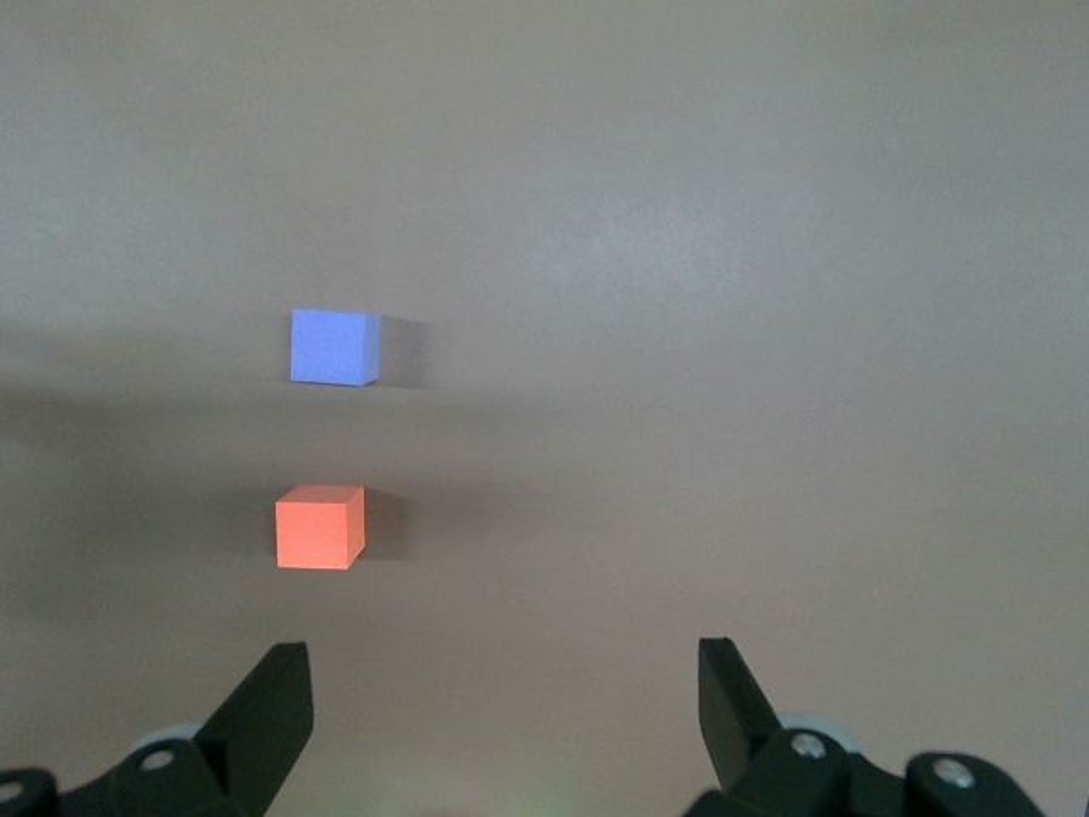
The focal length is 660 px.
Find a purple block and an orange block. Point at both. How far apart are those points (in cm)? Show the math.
Purple block: pixel (336, 346), depth ≈ 54.7 cm
Orange block: pixel (319, 526), depth ≈ 57.2 cm
Difference across the image ≈ 15.6 cm
Depth difference = 57.2 − 54.7 = 2.5 cm
Total distance = √(difference across the image² + depth difference²) = √(15.6² + 2.5²) = 15.8 cm
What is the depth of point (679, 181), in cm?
58.6
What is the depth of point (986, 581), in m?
0.646
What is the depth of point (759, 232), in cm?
59.3
